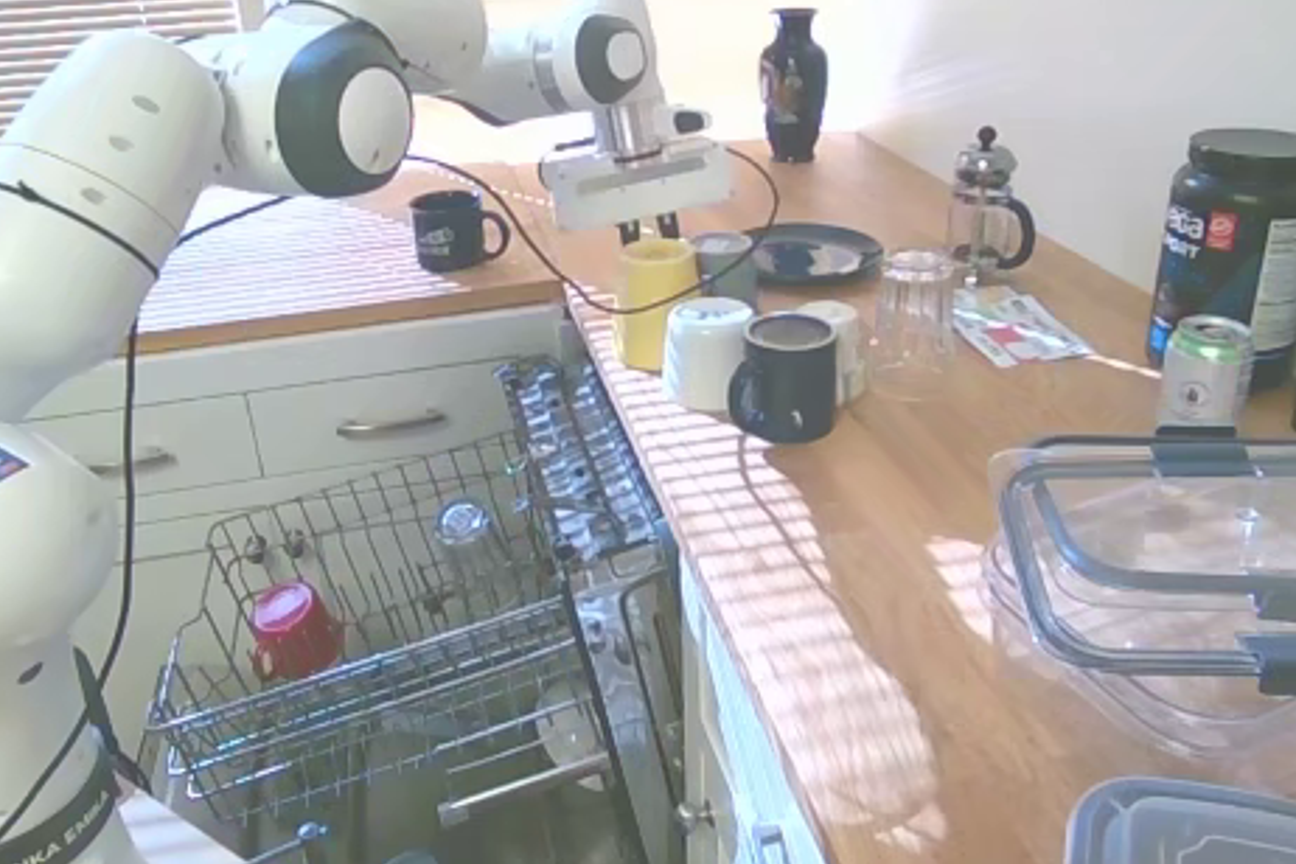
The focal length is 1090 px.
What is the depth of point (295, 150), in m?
0.685
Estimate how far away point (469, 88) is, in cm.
105.7
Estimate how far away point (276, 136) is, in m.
0.687
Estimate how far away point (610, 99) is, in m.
1.055
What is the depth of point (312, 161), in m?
0.688
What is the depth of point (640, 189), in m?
1.171
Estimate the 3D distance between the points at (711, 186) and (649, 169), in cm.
6.9
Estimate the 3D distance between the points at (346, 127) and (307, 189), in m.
0.056
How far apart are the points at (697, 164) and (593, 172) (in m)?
0.112
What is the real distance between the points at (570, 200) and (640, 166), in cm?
8.3
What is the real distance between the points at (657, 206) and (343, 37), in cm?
52.5
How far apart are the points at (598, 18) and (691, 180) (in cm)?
21.3
